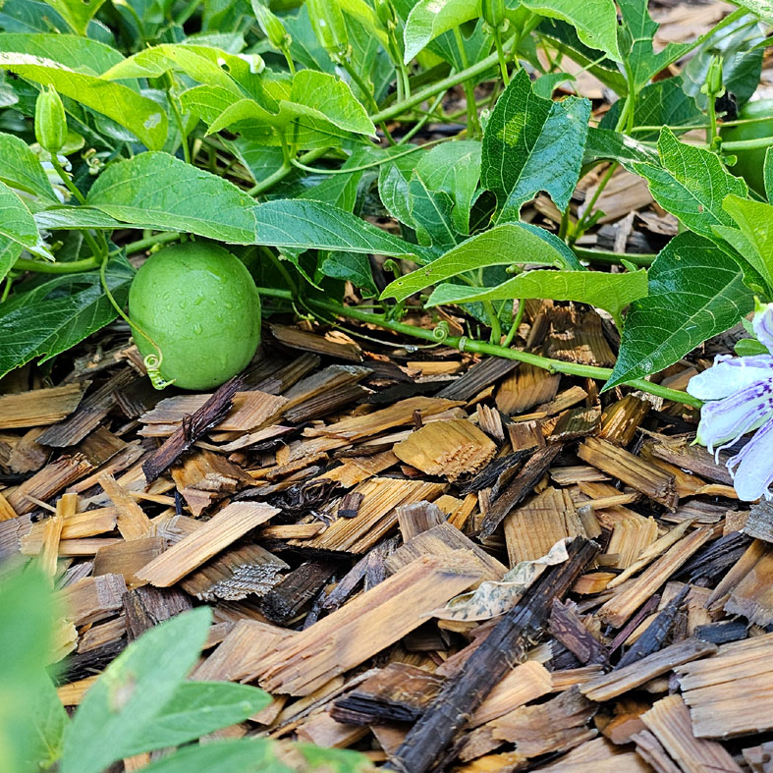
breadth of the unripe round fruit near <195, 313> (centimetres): 4.9
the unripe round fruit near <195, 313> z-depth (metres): 0.521
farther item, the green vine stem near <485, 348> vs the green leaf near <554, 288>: green vine stem
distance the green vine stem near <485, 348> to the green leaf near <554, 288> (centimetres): 8.1
